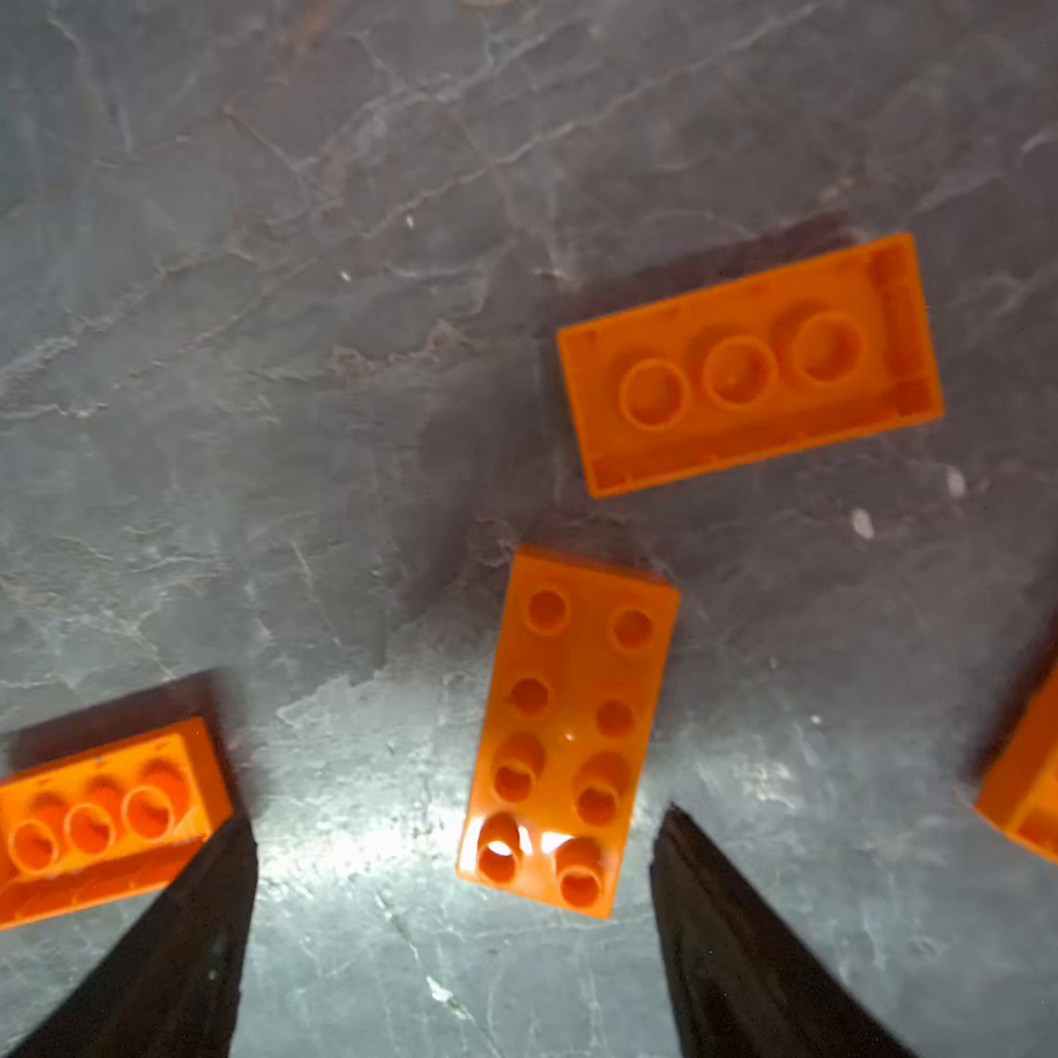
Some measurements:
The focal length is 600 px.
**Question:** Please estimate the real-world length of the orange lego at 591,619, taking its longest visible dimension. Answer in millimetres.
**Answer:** 64

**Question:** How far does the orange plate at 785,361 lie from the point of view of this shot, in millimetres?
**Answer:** 112

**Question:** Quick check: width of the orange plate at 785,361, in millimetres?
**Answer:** 32

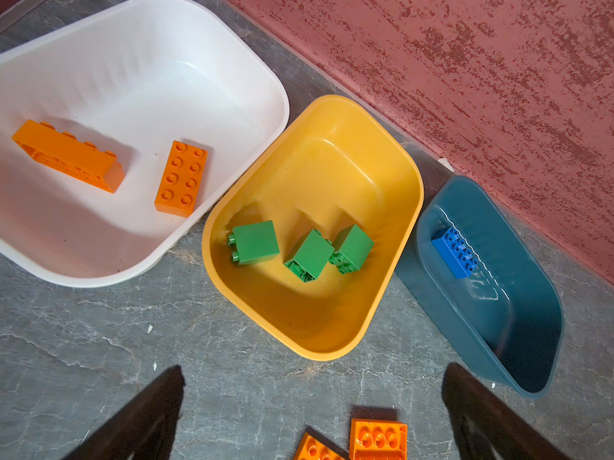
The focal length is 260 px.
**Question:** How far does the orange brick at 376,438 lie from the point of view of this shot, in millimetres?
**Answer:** 268

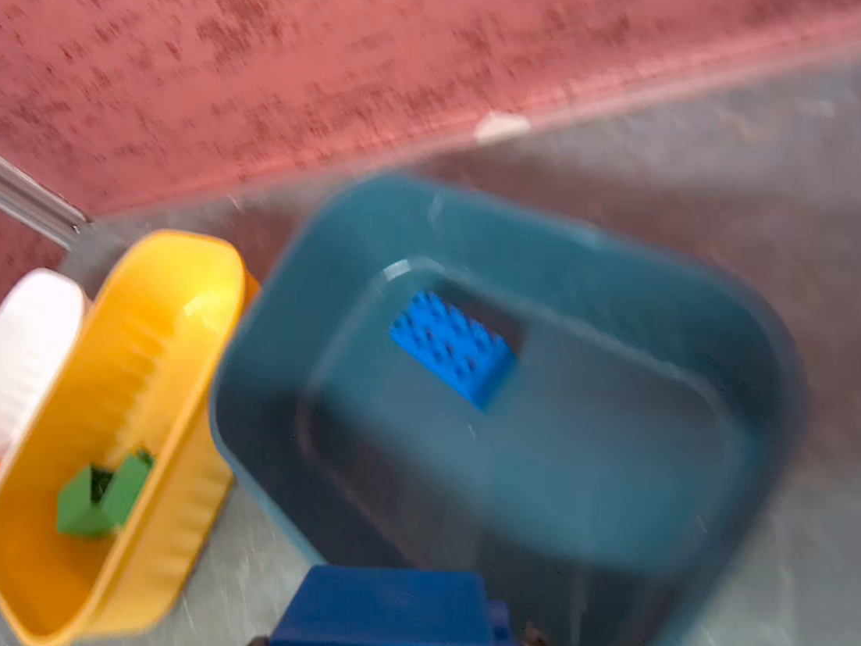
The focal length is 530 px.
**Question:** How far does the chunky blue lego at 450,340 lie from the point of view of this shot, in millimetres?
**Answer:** 270

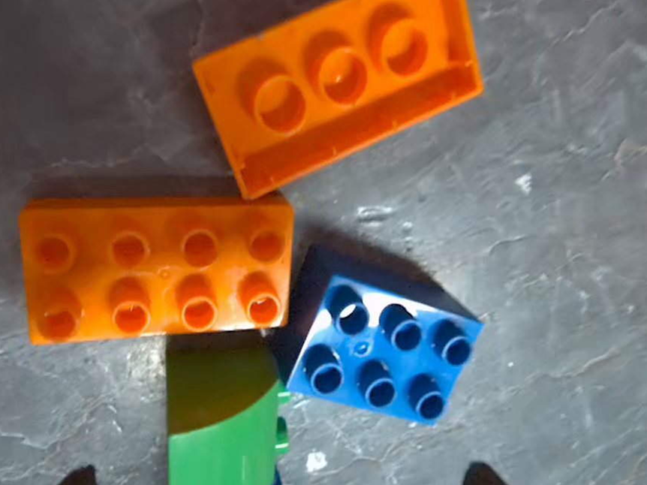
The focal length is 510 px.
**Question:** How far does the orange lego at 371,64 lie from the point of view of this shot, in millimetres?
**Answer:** 121

